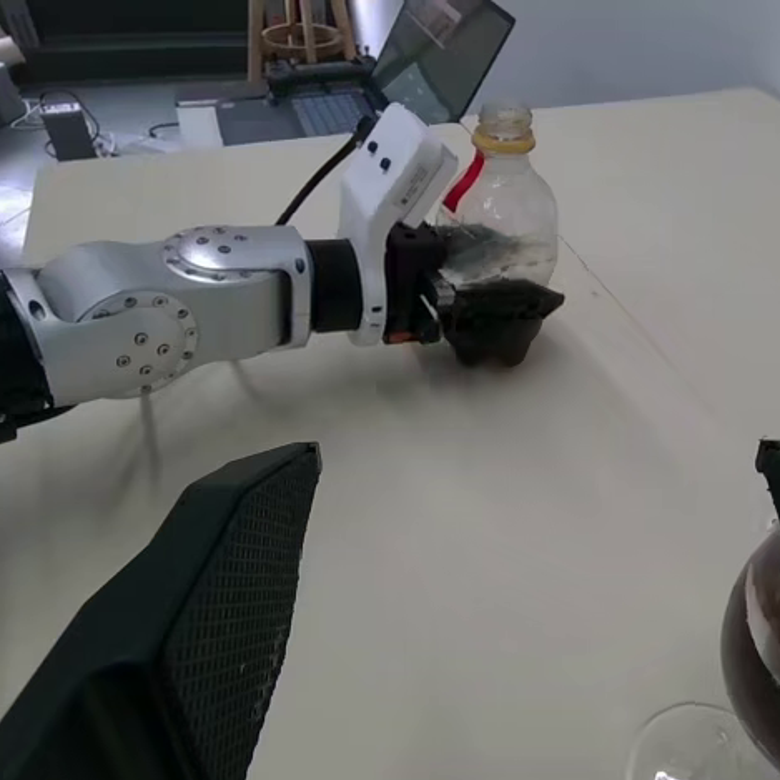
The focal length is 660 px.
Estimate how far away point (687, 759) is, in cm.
25.1
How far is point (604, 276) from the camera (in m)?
0.483
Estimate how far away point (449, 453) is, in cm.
35.4
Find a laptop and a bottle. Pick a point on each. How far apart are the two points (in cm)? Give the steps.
Laptop: at (443, 45), depth ≈ 87.1 cm
Bottle: at (503, 203), depth ≈ 35.6 cm
Difference in the image plane ≈ 37.0 cm
Depth difference = 87.1 - 35.6 = 51.5 cm
Straight-line distance = sqrt(difference in the image plane^2 + depth difference^2) = sqrt(37.0^2 + 51.5^2) = 63.4 cm
